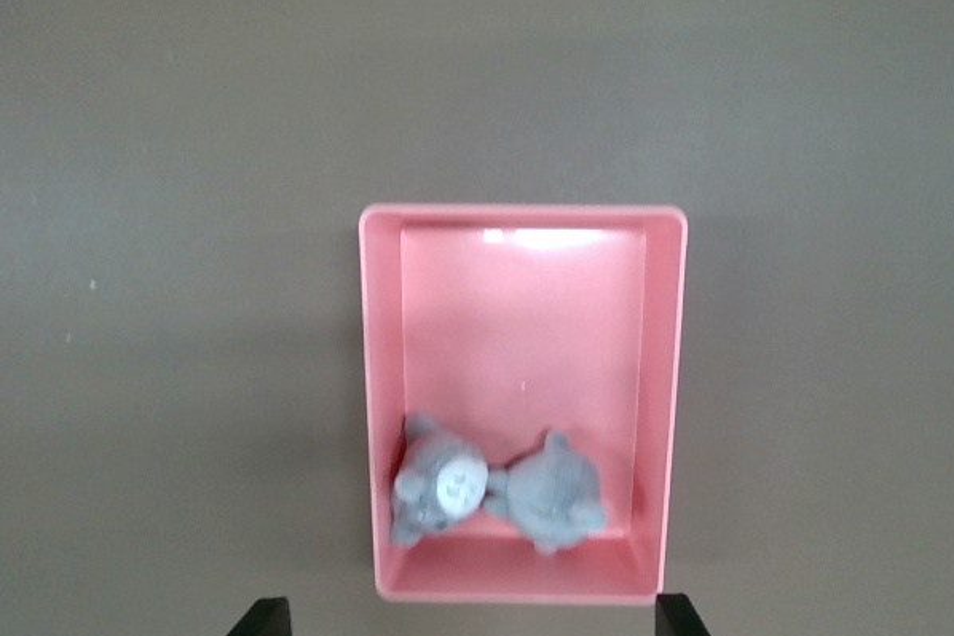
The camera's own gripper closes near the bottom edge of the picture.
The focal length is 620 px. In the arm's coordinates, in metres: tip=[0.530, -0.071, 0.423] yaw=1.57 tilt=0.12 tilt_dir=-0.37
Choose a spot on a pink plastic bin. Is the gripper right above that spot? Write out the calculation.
Pink plastic bin: pixel (519, 322)
Going straight down, the gripper lands at: (517, 343)
Gap right in the image ≈ 0.001 m
Gap up in the image ≈ 0.020 m
Image right, in the arm's axes = (cos(yaw), sin(yaw)) = (cos(1.57), sin(1.57)) = (0.001, 1.000)
Image up, in the arm's axes = (-sin(yaw), cos(yaw)) = (-1.000, 0.001)
Move = gap right × image right + gap up × image up = 0.001 × (0.001, 1.000) + 0.020 × (-1.000, 0.001) = (-0.020, 0.001) m
Target = tip + move = (0.530, -0.071) + (-0.020, 0.001) = (0.510, -0.070) m
Length of the move = √((-0.020)² + 0.001²) = 0.02002 m
Lined up (within 0.02 m)? 0.02002 ≥ 0.02, so no
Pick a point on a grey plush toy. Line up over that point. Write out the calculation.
Grey plush toy: pixel (547, 494)
Going straight down, the gripper lands at: (517, 343)
Gap right in the image ≈ 0.027 m
Gap up in the image ≈ -0.122 m
Image right, in the arm's axes = (cos(yaw), sin(yaw)) = (cos(1.57), sin(1.57)) = (0.001, 1.000)
Image up, in the arm's axes = (-sin(yaw), cos(yaw)) = (-1.000, 0.001)
Move = gap right × image right + gap up × image up = 0.027 × (0.001, 1.000) + (-0.122) × (-1.000, 0.001) = (0.122, 0.027) m
Target = tip + move = (0.530, -0.071) + (0.122, 0.027) = (0.652, -0.044) m
Length of the move = √(0.122² + 0.027²) = 0.125 m
Lined up before the move (within 0.02 m)? 0.125 ≥ 0.02, so no
